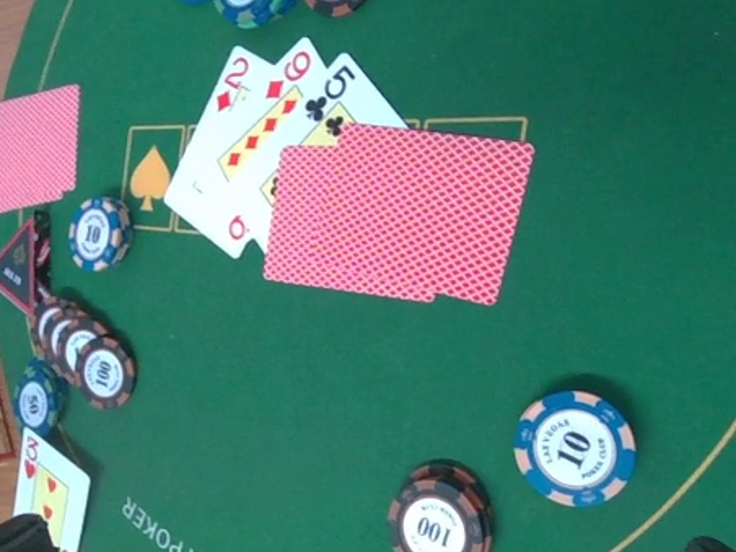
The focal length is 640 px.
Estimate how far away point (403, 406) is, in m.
0.265
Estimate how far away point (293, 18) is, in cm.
29.8
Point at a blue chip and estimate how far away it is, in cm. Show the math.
Position in the image: (573, 443)
Edge pixels: (515, 448), (635, 448)
Apparent span = 635 − 515 = 120 px
Physical span ≈ 4.1 cm
Depth = focal length × physical span / apparent span = 640 × 4.1 / 120 = 21.9 cm
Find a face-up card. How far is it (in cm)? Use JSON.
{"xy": [52, 492], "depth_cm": 37.1}
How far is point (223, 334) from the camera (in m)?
0.315
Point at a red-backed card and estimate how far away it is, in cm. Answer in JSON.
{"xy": [464, 183], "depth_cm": 25.3}
